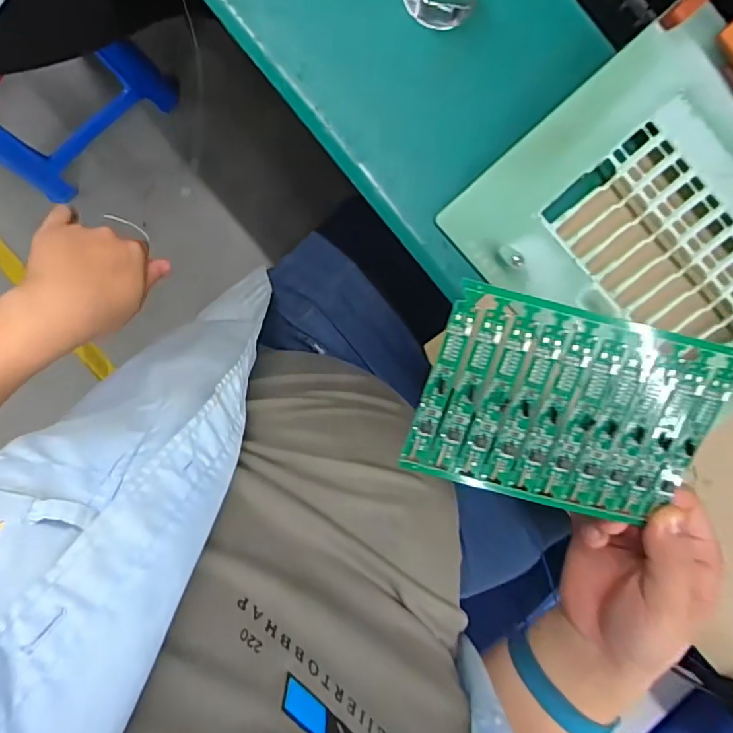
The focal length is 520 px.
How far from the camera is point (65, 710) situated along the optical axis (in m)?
0.165

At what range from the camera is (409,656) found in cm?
32.9

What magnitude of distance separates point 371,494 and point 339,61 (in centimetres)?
30.7

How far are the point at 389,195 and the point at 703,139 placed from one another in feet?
0.703

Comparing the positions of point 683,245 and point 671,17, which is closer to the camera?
point 671,17

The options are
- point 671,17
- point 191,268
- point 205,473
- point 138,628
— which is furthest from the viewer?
point 191,268

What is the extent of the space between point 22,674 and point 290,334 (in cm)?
38.5

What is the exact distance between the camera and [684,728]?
1.074 metres

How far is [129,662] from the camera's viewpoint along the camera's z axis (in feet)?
0.593

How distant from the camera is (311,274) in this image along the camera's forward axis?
1.777 ft

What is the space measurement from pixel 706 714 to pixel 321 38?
1250 mm

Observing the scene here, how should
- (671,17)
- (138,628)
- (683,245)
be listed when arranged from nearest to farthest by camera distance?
(138,628)
(671,17)
(683,245)

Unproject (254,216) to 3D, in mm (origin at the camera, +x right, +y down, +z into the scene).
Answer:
(-227, -301, 985)

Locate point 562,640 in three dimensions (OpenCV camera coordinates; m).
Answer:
(0.131, 0.186, 0.403)

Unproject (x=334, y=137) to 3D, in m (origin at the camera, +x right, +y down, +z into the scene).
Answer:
(-0.025, -0.170, 0.366)

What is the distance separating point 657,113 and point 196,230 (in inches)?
34.42

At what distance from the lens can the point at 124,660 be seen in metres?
0.181

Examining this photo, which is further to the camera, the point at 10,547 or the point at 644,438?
the point at 644,438

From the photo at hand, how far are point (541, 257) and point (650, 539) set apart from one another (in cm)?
19.3

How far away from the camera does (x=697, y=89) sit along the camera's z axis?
35.9 cm

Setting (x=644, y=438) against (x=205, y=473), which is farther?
(x=644, y=438)

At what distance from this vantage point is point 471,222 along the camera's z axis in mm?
382

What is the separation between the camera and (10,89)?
0.926 metres
